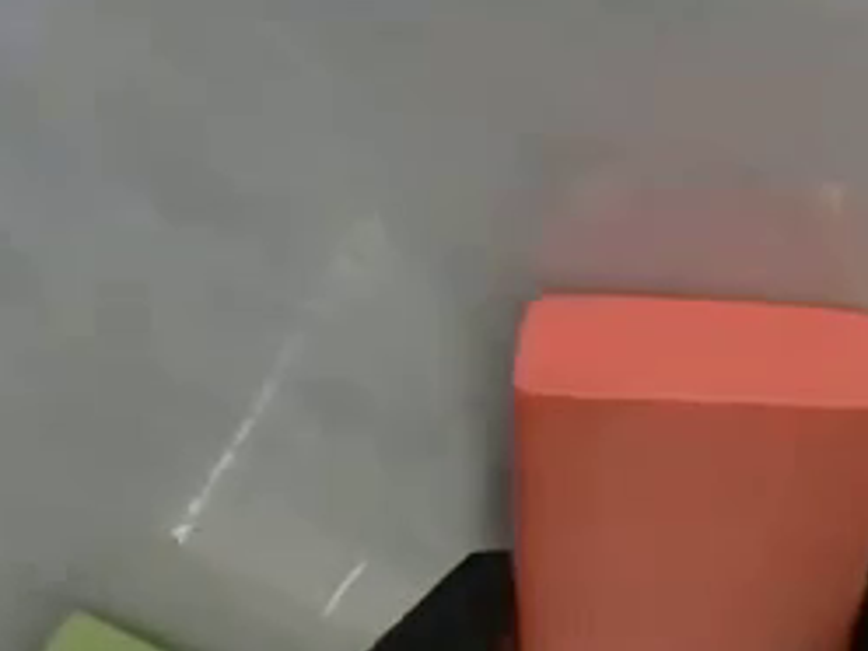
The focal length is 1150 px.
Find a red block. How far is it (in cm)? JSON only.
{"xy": [705, 407], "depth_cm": 8.4}
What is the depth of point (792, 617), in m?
0.094
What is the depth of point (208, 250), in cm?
9.7
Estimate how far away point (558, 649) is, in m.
0.098
